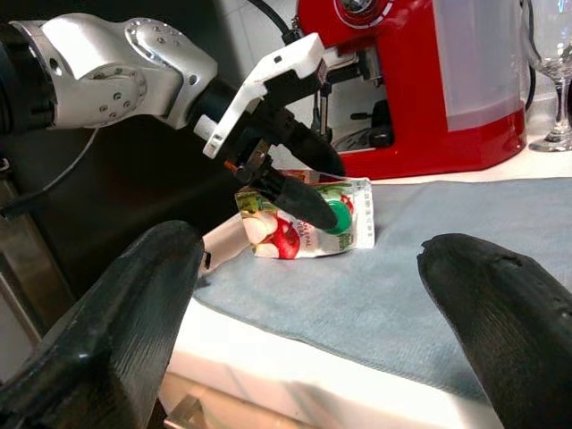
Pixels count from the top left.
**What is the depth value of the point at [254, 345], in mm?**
240 millimetres or so.

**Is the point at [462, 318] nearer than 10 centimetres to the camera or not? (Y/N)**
Y

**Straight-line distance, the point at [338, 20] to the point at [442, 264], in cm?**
That's roughly 43.8 centimetres.

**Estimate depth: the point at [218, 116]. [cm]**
Its depth is about 27.3 centimetres.

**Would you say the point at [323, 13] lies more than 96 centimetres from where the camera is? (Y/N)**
N

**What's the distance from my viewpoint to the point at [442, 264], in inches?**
Somewhere near 3.5 inches.

